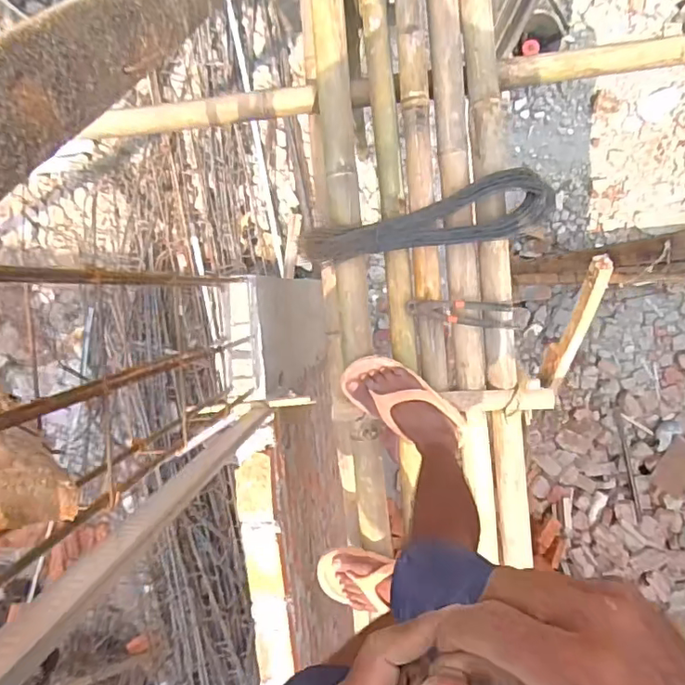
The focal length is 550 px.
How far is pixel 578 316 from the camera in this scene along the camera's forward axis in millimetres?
1699

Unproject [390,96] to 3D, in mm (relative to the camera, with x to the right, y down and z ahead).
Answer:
(84, -433, 968)

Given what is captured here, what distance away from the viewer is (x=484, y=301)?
3.345 feet

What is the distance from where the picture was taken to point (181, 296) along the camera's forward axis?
281.8 centimetres

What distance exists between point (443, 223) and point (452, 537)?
582 mm

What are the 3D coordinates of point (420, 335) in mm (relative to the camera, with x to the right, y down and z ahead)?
(148, -13, 1034)

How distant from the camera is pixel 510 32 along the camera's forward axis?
2231 mm

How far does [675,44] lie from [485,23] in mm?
349

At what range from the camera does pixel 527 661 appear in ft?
0.763

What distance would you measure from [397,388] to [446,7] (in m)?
0.668

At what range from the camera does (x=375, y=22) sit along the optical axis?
3.117ft

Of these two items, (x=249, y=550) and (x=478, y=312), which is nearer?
(x=478, y=312)

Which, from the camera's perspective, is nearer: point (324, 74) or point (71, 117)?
point (71, 117)

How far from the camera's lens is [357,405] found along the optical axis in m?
1.025

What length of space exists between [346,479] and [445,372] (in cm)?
32.7

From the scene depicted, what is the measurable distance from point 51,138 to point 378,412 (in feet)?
2.550

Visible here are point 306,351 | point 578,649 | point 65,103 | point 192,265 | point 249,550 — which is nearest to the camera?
point 578,649

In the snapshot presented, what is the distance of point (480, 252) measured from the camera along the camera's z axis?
100.9 centimetres

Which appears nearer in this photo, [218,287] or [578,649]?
[578,649]

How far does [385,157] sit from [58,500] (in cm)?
80.3

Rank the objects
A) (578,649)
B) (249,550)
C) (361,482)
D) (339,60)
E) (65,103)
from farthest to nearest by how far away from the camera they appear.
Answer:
(249,550)
(361,482)
(339,60)
(65,103)
(578,649)

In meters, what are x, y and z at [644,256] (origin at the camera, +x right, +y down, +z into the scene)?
(0.741, -0.211, 1.346)

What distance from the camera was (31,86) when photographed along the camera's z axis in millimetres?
270
